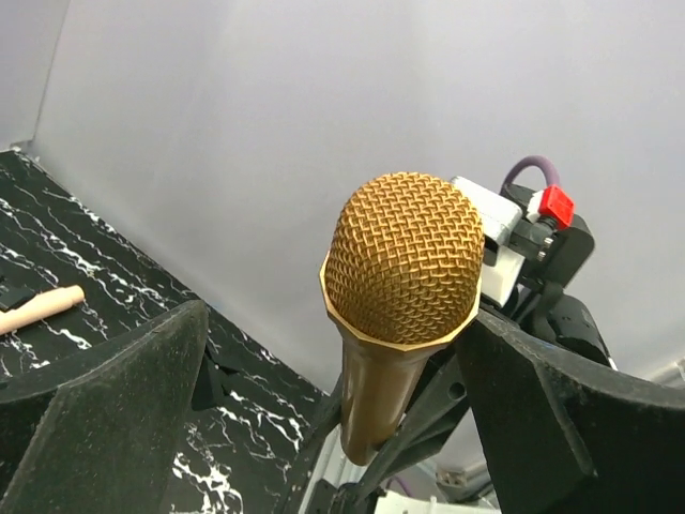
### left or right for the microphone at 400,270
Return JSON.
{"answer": "right"}

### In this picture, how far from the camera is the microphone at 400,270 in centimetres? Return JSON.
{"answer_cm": 10.6}

